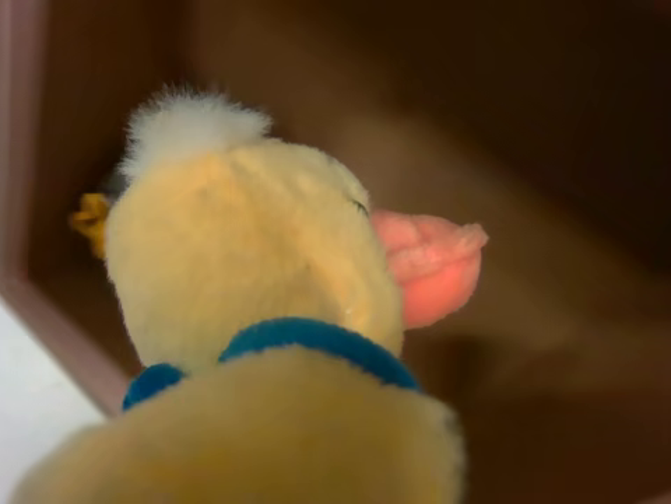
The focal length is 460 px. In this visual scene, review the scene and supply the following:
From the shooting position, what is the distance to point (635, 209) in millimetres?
154

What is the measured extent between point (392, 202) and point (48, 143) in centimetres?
13.0

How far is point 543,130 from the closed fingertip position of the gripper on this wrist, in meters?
0.124

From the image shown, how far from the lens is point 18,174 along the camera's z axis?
5.70 inches

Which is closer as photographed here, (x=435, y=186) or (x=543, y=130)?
(x=543, y=130)

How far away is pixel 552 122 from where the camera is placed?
0.154 m

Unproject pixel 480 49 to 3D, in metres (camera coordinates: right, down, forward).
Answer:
(0.048, -0.067, 0.155)

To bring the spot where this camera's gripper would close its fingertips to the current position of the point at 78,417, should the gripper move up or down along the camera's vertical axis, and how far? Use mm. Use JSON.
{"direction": "down", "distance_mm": 124}

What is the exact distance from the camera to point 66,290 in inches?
7.14

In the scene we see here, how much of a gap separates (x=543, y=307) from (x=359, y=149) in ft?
0.312

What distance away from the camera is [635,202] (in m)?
0.154

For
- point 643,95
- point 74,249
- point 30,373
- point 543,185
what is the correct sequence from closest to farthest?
point 643,95, point 543,185, point 74,249, point 30,373

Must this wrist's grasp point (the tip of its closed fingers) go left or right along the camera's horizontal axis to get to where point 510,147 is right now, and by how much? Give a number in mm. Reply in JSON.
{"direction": "right", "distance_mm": 70}

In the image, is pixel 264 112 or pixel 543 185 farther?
pixel 264 112

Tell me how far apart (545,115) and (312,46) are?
90 millimetres

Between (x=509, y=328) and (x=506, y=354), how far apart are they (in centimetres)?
1.3

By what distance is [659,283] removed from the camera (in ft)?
0.523

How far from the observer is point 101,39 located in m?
0.142

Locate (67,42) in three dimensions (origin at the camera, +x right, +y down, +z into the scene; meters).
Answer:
(-0.081, -0.063, 0.130)

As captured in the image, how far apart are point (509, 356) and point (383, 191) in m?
0.087

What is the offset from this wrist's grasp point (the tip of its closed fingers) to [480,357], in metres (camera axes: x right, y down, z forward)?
(0.072, 0.012, 0.109)

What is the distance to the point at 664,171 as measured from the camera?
0.482ft

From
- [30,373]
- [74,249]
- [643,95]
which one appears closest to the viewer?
[643,95]

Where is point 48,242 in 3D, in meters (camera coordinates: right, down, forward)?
(-0.117, -0.004, 0.174)

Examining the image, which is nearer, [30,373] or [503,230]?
[503,230]

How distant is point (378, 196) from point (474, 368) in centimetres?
8.8

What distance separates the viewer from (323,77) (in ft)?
0.603
